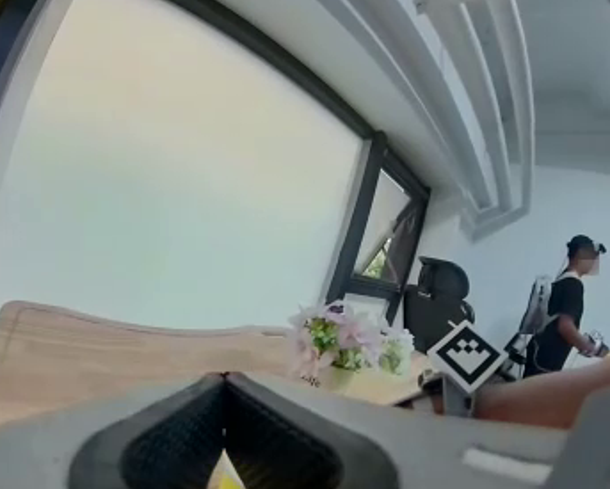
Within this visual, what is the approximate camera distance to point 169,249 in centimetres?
86.9

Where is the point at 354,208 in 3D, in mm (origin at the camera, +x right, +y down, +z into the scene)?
(280, -197, 1539)

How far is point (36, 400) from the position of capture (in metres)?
0.178

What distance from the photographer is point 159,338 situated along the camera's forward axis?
467 millimetres

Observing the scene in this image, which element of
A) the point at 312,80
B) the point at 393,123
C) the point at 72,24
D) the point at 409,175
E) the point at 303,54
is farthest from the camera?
the point at 409,175

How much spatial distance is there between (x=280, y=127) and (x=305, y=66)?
0.988ft

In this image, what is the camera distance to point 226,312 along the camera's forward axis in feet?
3.647

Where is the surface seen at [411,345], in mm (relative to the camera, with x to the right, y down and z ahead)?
(348, 315, 843)

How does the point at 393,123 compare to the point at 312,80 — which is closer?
the point at 312,80

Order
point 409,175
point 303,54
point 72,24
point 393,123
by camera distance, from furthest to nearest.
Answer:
point 409,175, point 393,123, point 303,54, point 72,24

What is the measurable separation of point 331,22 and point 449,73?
0.740m

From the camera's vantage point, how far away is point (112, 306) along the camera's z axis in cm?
74.9

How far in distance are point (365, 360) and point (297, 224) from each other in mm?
908

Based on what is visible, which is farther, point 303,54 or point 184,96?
point 303,54

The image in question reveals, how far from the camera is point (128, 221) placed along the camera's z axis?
744mm

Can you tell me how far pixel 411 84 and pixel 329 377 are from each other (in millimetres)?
1392

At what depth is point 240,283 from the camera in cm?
113.6

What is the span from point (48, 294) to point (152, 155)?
575 millimetres

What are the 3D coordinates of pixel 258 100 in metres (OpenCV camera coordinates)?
(-0.164, -0.591, 1.020)

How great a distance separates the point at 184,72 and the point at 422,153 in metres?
1.438

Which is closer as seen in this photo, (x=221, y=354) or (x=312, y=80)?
(x=221, y=354)

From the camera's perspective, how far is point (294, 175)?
4.045 ft

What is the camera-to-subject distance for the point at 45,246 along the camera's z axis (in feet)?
1.839
